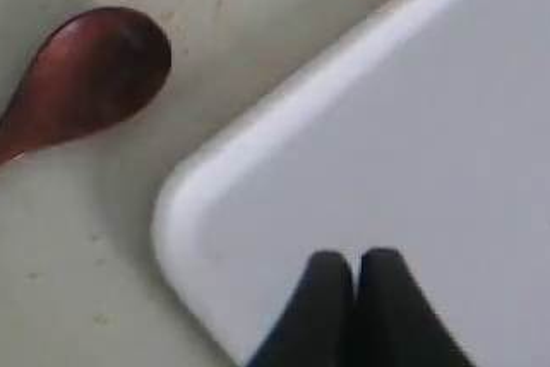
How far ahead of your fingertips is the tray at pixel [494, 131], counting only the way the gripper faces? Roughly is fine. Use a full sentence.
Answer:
The forward offset of the tray from the gripper's fingertips along the gripper's axis is 0.25 m.
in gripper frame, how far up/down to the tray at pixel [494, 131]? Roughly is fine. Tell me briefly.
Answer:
Go 0.08 m down.
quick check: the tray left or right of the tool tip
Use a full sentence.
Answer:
To line up with the tray, the gripper must shift right.
